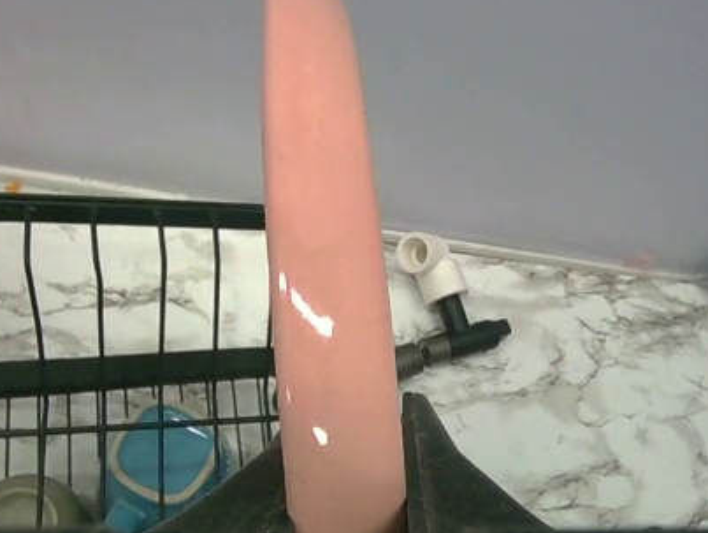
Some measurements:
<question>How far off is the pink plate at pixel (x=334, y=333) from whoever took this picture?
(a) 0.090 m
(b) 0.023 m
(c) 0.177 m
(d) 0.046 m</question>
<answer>(a)</answer>
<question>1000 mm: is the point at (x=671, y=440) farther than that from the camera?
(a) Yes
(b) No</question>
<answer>(b)</answer>
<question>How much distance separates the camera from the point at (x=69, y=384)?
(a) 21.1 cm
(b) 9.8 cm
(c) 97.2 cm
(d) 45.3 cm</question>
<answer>(d)</answer>
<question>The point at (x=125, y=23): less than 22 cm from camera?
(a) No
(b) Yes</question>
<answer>(a)</answer>
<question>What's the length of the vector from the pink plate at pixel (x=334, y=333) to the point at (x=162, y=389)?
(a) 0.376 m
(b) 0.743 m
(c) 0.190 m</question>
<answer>(a)</answer>
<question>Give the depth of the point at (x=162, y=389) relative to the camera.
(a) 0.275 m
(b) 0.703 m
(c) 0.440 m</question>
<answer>(c)</answer>
